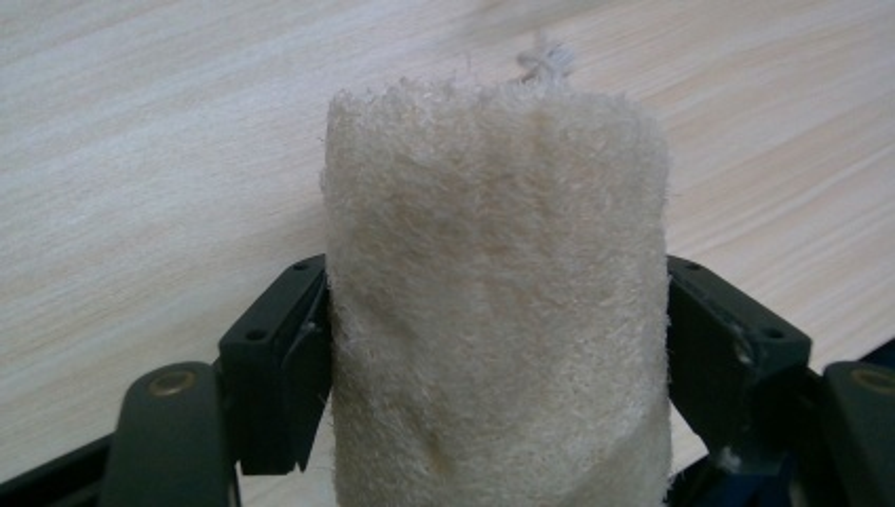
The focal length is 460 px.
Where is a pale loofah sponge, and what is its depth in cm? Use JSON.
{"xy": [494, 184], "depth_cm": 6.6}
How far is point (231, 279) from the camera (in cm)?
13.3
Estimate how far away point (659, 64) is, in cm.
16.4
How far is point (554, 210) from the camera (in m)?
0.067
